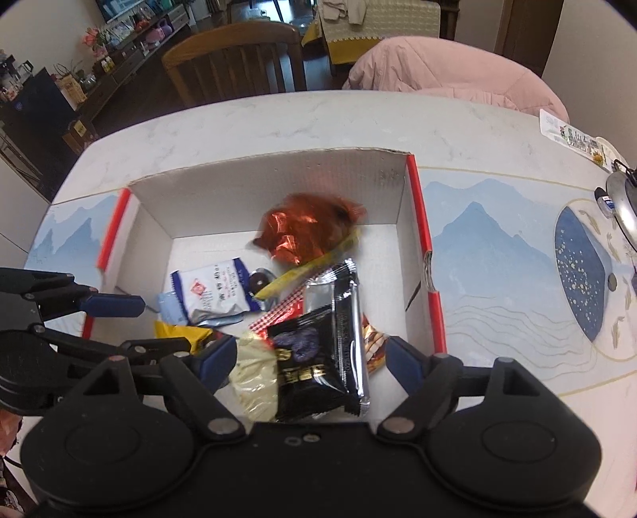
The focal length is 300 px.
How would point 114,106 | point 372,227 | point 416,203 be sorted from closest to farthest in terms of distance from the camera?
point 416,203 → point 372,227 → point 114,106

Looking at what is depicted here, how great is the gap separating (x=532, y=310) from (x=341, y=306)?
0.218 metres

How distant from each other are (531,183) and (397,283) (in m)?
0.264

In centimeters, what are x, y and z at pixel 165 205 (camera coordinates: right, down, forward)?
(-15.9, -7.1, 28.8)

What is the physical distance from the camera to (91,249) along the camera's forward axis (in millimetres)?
370

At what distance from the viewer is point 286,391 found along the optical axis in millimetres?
193

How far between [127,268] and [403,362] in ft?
0.867

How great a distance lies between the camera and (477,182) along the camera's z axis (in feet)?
1.083

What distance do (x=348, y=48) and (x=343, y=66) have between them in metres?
0.172

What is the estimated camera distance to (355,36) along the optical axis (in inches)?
51.84

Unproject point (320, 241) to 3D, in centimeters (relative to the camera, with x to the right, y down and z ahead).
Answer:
(0.7, -2.6, 25.9)

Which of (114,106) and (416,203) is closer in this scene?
(416,203)

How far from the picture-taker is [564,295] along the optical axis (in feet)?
0.836

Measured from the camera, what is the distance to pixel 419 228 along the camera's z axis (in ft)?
0.653

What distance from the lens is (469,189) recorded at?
12.86 inches

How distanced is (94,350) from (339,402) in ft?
0.500

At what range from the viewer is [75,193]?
44.2 centimetres

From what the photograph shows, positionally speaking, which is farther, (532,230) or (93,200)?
(93,200)

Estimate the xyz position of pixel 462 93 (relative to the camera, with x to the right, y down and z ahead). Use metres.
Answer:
(0.300, -0.357, 0.462)

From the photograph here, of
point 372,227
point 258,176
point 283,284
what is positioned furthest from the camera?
point 372,227

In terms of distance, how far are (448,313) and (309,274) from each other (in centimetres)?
14.3

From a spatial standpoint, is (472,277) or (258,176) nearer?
(258,176)

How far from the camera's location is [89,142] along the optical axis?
1.684 meters
